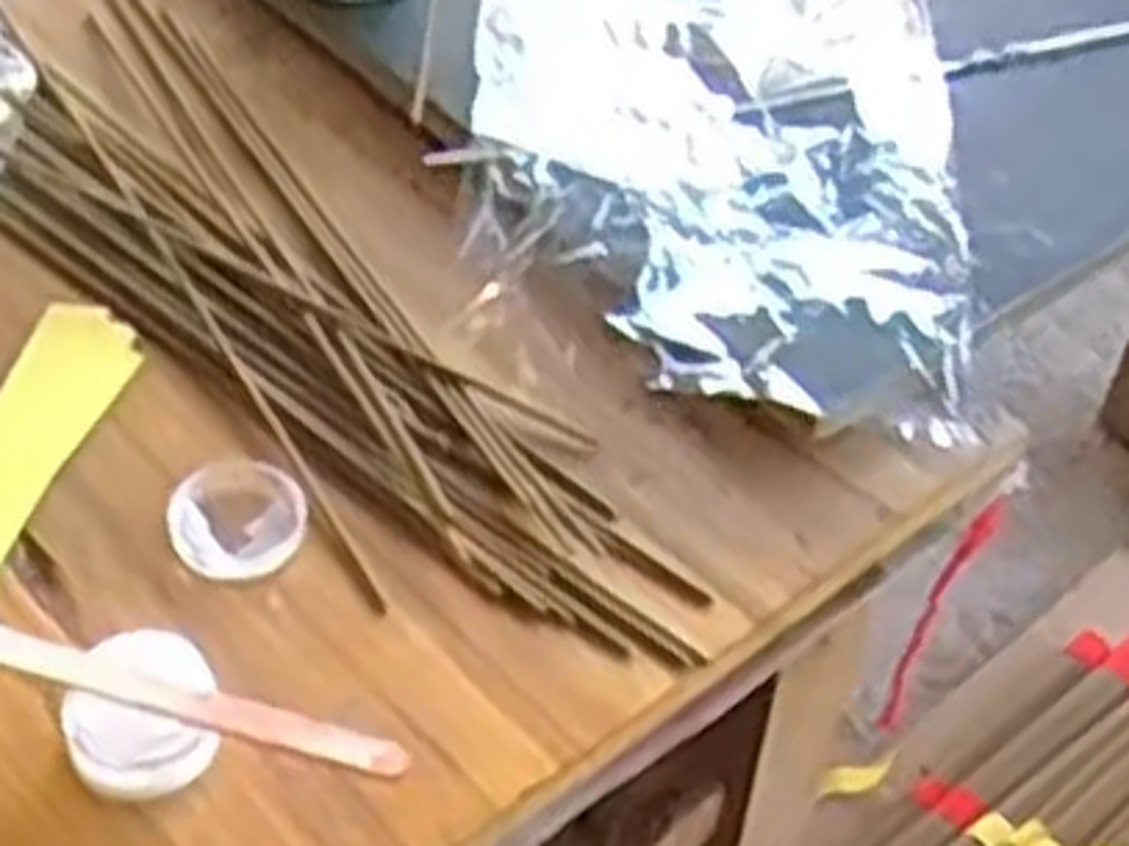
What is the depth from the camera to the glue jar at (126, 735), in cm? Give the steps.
Edge pixels: (139, 628), (139, 802)
Physical span across the view ≈ 4.4 cm
Span in pixels = 802 - 628 = 174 px
Focal length ≈ 1850 px
Distance from the camera = focal length · physical span / span in pixels = 1850 · 4.4 / 174 = 46.8 cm
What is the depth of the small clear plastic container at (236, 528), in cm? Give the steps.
Edge pixels: (164, 520), (307, 520)
Physical span across the view ≈ 4.1 cm
Span in pixels = 307 - 164 = 143 px
Distance from the camera = focal length · physical span / span in pixels = 1850 · 4.1 / 143 = 53.0 cm
